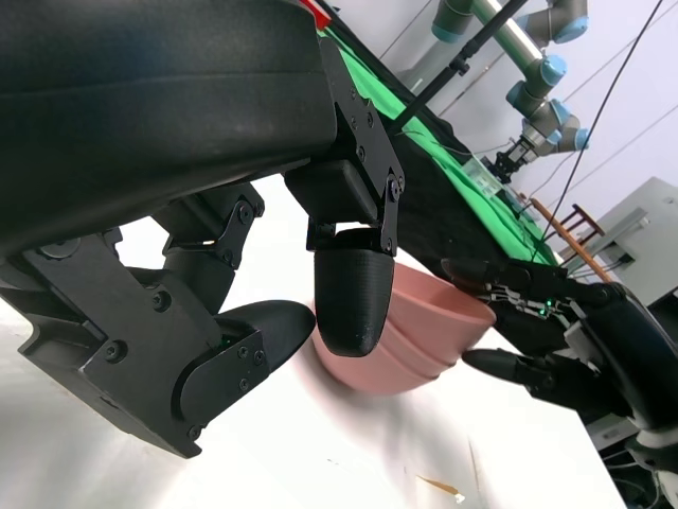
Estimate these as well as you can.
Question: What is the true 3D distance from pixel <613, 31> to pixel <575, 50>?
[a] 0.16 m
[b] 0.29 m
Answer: [a]

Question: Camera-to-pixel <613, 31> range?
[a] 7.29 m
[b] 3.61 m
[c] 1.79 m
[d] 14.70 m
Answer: [c]

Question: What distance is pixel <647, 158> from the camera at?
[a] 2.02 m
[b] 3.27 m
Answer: [a]

